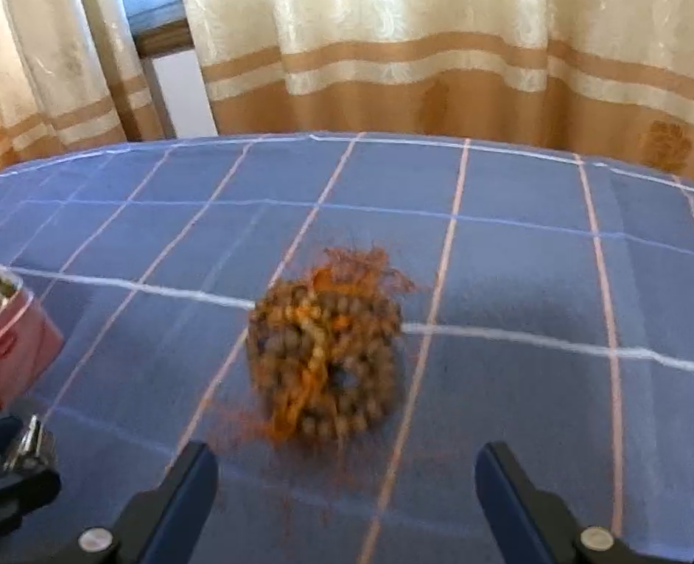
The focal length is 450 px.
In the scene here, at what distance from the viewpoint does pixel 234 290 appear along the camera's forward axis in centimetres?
24.8

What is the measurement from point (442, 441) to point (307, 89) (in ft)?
1.96

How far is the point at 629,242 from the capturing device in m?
0.24

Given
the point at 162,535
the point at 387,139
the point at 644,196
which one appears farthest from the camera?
the point at 387,139

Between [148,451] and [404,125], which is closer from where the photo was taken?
[148,451]

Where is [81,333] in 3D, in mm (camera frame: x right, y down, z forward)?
(-162, 28, 240)

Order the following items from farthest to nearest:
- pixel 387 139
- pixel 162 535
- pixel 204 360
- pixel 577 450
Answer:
pixel 387 139 > pixel 204 360 > pixel 577 450 > pixel 162 535

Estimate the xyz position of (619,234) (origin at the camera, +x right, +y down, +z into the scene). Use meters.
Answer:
(0.171, -0.034, 0.246)

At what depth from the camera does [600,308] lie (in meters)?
0.20

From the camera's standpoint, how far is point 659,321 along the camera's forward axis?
19.4cm

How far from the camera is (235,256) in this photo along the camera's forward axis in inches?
10.72

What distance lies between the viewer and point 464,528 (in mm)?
139

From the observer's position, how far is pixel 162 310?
9.62 inches

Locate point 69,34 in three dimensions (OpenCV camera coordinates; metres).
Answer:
(-0.492, -0.467, 0.614)

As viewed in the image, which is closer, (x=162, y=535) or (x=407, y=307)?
(x=162, y=535)

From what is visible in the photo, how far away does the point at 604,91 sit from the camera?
53.7cm

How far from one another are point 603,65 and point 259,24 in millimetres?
536

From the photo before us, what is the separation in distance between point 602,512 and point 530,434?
4.5 cm

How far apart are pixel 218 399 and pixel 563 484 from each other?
15.1cm

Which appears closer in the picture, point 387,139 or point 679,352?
point 679,352

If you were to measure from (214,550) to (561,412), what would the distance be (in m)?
0.15

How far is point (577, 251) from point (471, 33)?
52.4 cm

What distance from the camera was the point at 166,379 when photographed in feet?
0.68
